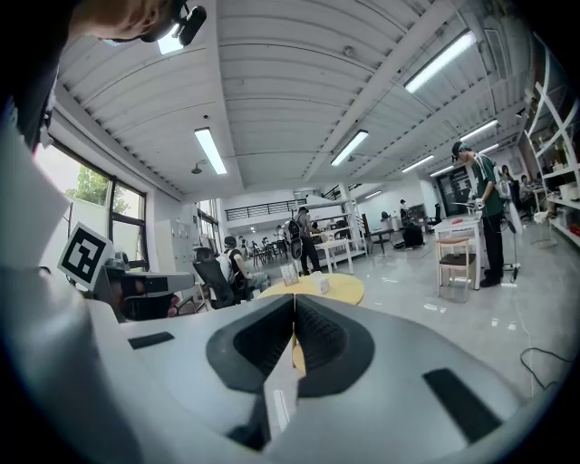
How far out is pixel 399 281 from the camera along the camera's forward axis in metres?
1.824

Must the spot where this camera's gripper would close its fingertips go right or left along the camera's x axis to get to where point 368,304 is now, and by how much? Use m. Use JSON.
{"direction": "right", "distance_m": 0.972}

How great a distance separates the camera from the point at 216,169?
2189 millimetres

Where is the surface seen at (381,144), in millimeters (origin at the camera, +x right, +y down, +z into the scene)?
(2178, -2133, 2811)

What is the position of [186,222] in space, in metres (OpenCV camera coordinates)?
(-3.336, -0.185, 3.538)

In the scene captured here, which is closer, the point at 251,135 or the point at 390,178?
the point at 251,135

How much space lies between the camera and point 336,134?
224.2 centimetres

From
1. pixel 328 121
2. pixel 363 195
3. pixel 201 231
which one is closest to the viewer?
pixel 328 121

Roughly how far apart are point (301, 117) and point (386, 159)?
3.096 meters

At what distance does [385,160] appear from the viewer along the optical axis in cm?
359.1

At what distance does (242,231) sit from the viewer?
16.064 feet

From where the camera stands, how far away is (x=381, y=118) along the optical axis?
1915 mm

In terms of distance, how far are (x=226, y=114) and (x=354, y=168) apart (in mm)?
3984

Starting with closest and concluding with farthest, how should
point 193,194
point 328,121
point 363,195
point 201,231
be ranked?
point 328,121, point 193,194, point 201,231, point 363,195

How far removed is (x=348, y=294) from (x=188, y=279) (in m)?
0.634

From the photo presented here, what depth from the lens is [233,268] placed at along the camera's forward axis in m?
1.667

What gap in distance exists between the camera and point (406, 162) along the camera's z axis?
375.1 cm

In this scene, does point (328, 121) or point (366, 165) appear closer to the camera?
point (328, 121)

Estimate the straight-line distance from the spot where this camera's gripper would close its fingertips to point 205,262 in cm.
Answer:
163.9

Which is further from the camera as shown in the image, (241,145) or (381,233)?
(381,233)

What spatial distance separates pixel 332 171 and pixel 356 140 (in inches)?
81.82

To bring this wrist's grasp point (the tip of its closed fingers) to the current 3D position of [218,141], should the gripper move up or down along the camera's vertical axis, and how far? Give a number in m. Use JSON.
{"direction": "up", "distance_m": 1.559}

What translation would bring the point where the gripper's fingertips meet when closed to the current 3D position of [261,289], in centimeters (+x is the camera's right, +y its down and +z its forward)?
(-54.4, 94.7, 198.5)

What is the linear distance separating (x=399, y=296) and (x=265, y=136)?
10.797ft

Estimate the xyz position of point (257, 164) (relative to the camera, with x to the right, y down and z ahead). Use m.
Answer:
(-0.893, -1.534, 3.035)

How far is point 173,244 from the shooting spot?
7.172 feet

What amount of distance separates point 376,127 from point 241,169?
320.0cm
